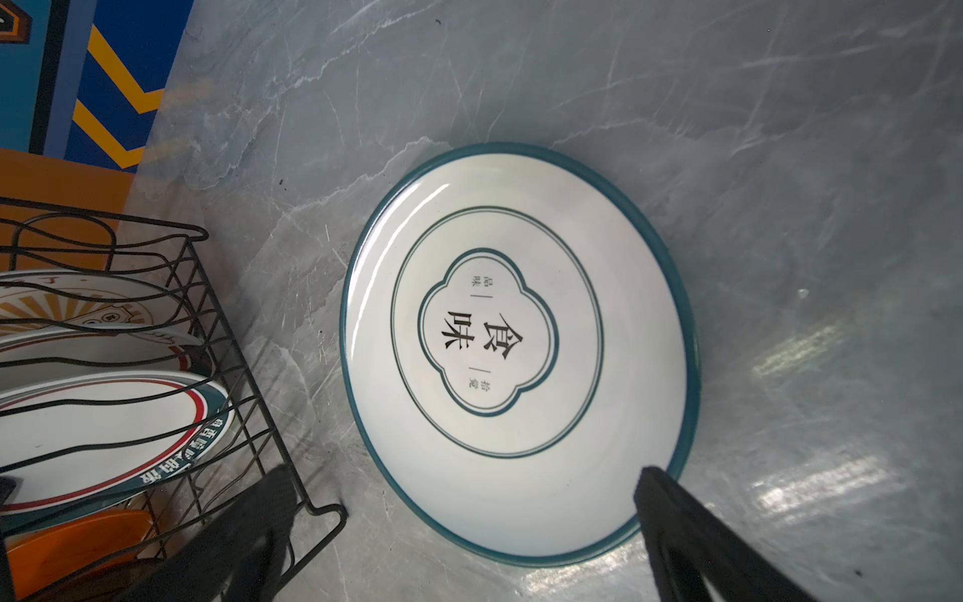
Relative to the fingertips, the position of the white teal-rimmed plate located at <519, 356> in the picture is higher.
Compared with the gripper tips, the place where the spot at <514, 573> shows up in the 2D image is lower.
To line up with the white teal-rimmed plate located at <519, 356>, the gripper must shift right.
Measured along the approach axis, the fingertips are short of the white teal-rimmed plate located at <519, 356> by 0.07 meters.
